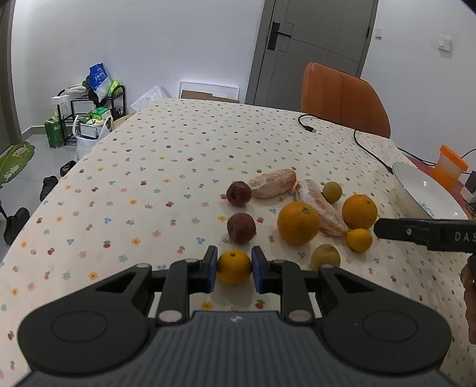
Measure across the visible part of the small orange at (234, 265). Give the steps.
True size ≈ 2.3 cm
Endpoints: (234, 249), (234, 285)
Apparent size = 285 − 249 = 36 px
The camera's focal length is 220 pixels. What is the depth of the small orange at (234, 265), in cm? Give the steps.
Distance from the camera = focal length × true size ÷ apparent size = 220 × 2.3 ÷ 36 = 14.1 cm
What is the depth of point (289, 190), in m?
0.260
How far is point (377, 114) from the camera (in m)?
0.685
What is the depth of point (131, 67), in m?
1.391
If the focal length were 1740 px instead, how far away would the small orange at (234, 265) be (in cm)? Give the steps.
Distance from the camera = focal length × true size ÷ apparent size = 1740 × 2.3 ÷ 36 = 111.2 cm
